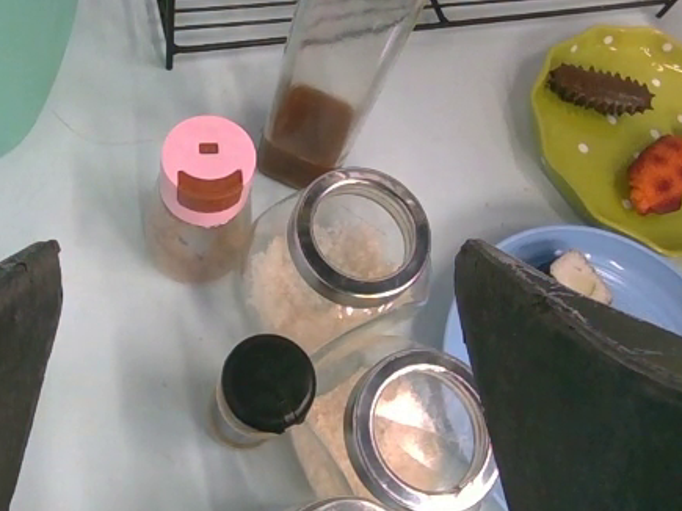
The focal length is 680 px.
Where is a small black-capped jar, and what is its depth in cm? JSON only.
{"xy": [264, 384], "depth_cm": 28.6}
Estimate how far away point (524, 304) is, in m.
0.11
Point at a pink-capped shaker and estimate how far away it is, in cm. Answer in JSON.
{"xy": [206, 188], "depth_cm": 32.3}
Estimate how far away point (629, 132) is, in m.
0.50
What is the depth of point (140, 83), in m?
0.47
